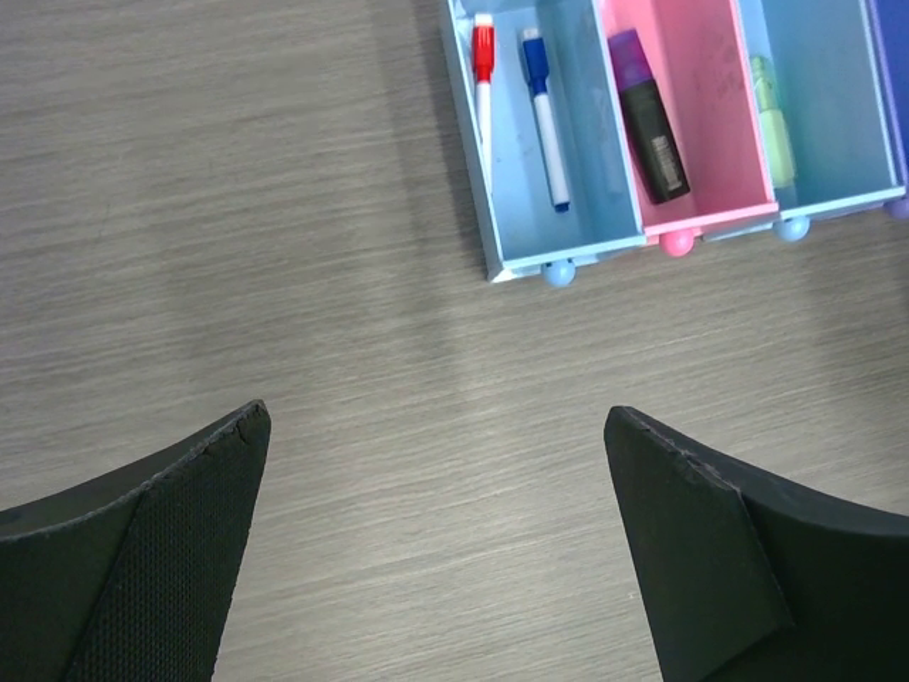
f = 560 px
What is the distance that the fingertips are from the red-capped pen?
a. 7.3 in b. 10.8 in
b.
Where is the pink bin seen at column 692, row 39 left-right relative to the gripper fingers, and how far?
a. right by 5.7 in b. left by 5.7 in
a.
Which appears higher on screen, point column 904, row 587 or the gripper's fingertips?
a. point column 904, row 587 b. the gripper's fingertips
b.
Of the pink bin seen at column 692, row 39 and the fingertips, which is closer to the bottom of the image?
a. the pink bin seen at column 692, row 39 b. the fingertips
b.
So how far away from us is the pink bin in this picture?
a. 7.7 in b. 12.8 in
b.
